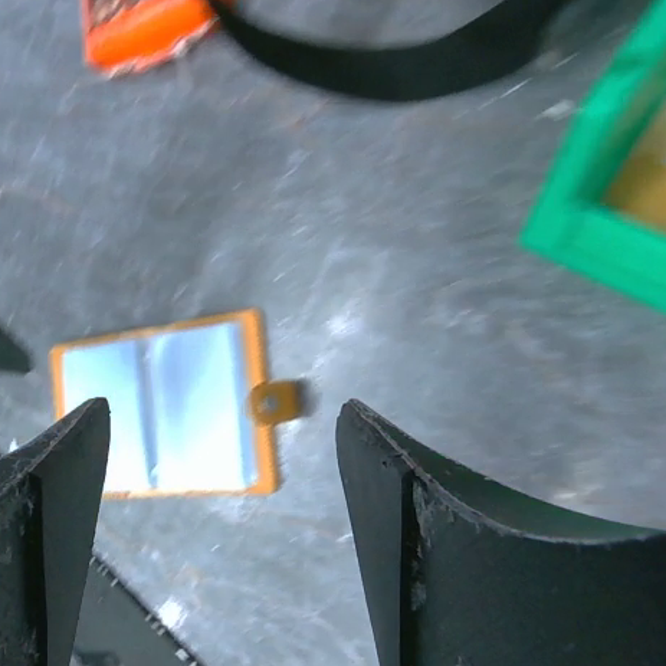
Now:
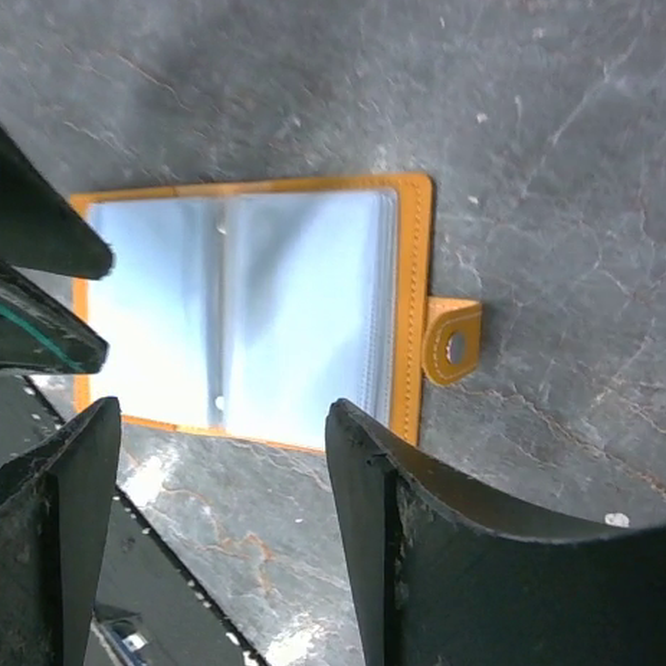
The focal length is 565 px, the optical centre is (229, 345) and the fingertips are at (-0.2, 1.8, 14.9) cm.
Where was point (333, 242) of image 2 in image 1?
[211, 355]
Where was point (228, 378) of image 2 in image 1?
[158, 453]
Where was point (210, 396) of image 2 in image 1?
[149, 468]
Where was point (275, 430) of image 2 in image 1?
[190, 482]
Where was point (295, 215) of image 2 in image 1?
[189, 342]
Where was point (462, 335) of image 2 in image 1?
[275, 397]
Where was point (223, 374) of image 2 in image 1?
[156, 451]
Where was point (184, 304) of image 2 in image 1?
[127, 407]
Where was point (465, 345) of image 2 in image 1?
[279, 403]
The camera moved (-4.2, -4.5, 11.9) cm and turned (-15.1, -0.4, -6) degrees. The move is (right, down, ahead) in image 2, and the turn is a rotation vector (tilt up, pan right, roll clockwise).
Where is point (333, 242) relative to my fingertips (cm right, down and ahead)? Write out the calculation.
Same point in image 1: (211, 355)
Lens distortion: small
Without the rotation = (211, 355) rotated by (15.1, 0.4, 6) degrees = (221, 202)
Shift in x = 221 - 333 = -112 px
Pixels from centre = 221 - 229 = -8 px
Depth = (focal length · move right - pixels from centre · move ahead) / shift = (565 · (-4.2) - (-8) · 11.9) / (-112) = (-2373 - (-95.2)) / (-112) = -2277.8 / (-112) = 20.3 cm
Right of the camera = (x - centre x) · depth / focal length = (333 - 229) · 20.3 / 565 = 3.7 cm
Down from the camera = (y - centre y) · depth / focal length = (242 - 345) · 20.3 / 565 = -3.7 cm
Offset = (right, down, depth) - fingertips = (3.7, -3.7, 20.3) - (-0.2, 1.8, 14.9) = (3.9, -5.5, 5.4) cm
Between the fingers? no
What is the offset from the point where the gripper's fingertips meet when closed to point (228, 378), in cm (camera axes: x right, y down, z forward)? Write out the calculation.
Same point in image 1: (158, 453)
Lens distortion: small
Without the rotation = (158, 453) rotated by (15.1, 0.4, 6) degrees = (160, 295)
Shift in y = 295 - 378 = -83 px
Pixels from centre = 295 - 345 = -50 px
Depth = (focal length · move down - pixels from centre · move ahead) / shift = (565 · (-4.5) - (-50) · 11.9) / (-83) = (-2542.5 - (-595)) / (-83) = -1947.5 / (-83) = 23.5 cm
Right of the camera = (x - centre x) · depth / focal length = (228 - 229) · 23.5 / 565 = 0.0 cm
Down from the camera = (y - centre y) · depth / focal length = (378 - 345) · 23.5 / 565 = 1.4 cm
Offset = (right, down, depth) - fingertips = (0.0, 1.4, 23.5) - (-0.2, 1.8, 14.9) = (0.2, -0.4, 8.6) cm
Between the fingers? no
